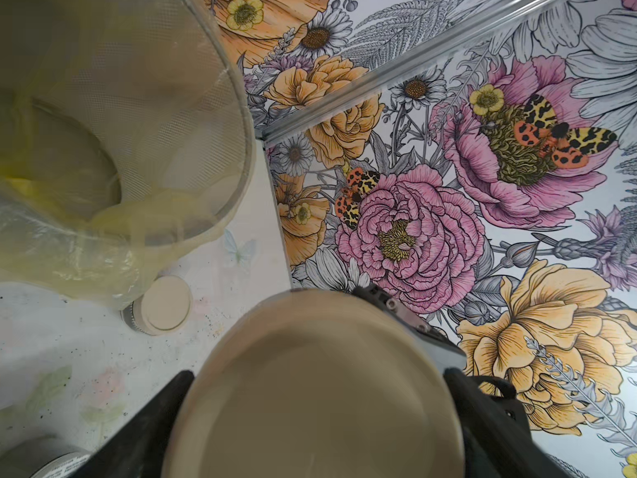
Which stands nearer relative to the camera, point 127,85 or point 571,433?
point 127,85

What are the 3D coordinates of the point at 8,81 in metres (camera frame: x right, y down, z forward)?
(-0.387, -0.184, 0.345)

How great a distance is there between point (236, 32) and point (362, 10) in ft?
0.73

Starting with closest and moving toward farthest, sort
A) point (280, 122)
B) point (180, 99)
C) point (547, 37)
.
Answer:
point (180, 99)
point (547, 37)
point (280, 122)

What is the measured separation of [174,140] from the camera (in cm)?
37.1

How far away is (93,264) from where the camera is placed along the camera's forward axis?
0.17 metres

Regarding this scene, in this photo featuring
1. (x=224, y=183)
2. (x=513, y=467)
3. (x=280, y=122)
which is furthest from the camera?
(x=280, y=122)

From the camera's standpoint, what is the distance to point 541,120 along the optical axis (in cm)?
53.9

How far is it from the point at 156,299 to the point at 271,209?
423 mm

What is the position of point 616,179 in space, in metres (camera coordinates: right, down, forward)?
(0.541, -0.101, 0.494)

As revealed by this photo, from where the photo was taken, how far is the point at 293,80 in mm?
624

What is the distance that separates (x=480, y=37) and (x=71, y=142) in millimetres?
768

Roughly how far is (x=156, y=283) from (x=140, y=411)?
1.212 ft

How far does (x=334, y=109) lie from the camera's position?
0.74 m

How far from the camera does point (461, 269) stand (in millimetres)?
633

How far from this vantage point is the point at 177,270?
0.51m

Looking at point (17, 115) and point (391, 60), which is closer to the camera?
point (17, 115)

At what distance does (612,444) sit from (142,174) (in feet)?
3.10

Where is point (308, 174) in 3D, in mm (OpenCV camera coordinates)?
(-30, -177, 812)

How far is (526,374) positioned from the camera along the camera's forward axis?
59.0cm

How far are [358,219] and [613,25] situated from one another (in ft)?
1.92

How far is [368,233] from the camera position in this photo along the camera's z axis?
73.5 cm

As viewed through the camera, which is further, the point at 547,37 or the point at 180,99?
the point at 547,37
